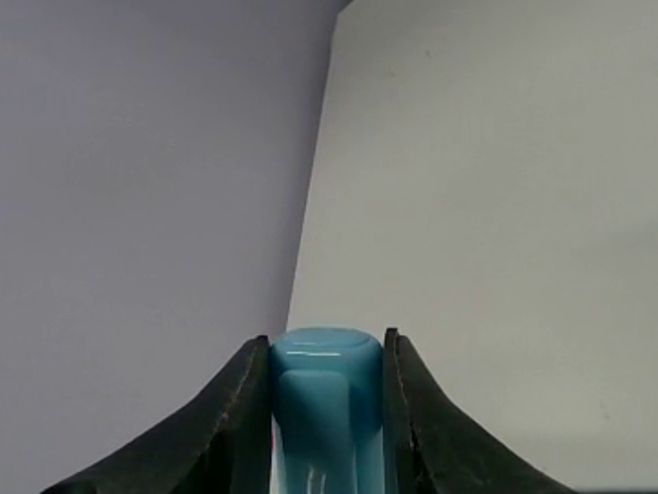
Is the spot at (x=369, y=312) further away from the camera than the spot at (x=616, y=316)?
yes
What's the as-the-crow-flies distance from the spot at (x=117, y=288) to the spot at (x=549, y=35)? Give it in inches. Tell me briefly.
I'd say 16.2 in.
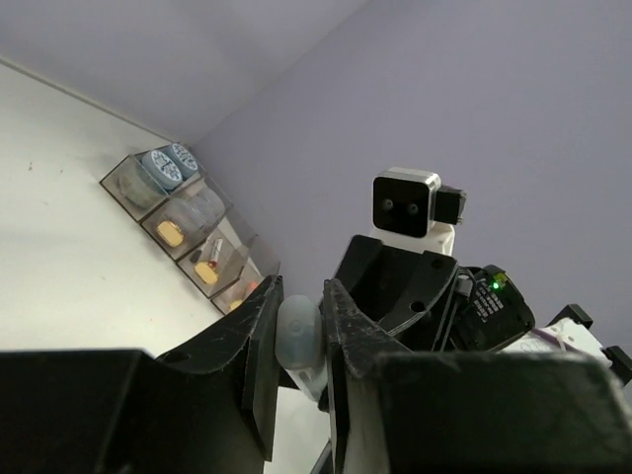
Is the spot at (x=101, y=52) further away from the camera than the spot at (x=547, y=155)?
no
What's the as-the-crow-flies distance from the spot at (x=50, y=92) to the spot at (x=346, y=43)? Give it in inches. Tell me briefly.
I'd say 24.0 in.
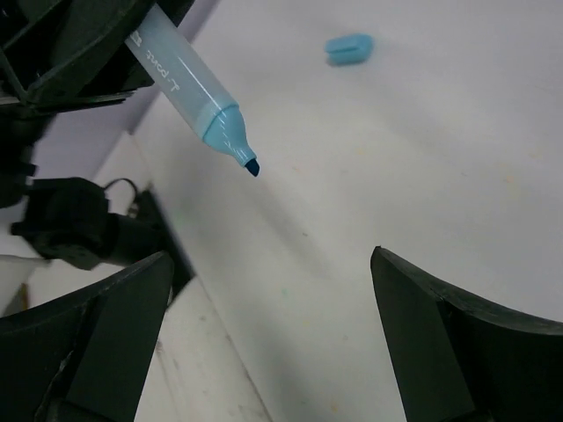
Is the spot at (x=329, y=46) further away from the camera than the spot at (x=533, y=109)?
yes
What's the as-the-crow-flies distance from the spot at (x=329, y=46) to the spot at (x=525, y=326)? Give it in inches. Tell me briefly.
I'd say 13.4 in.
